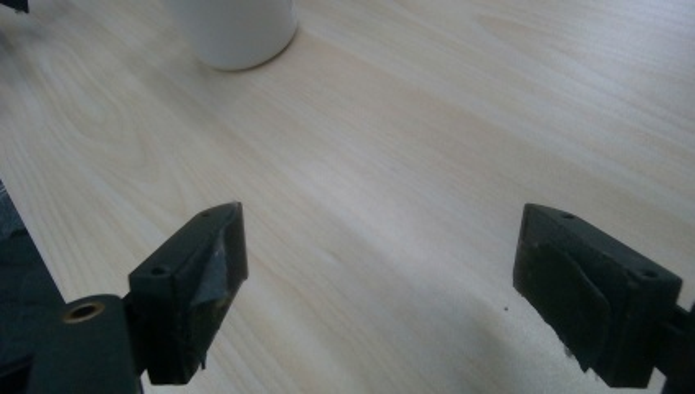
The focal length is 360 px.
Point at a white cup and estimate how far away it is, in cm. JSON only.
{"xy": [238, 30], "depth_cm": 19.6}
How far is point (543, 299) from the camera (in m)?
0.09
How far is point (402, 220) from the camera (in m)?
0.15
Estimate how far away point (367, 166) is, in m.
0.17
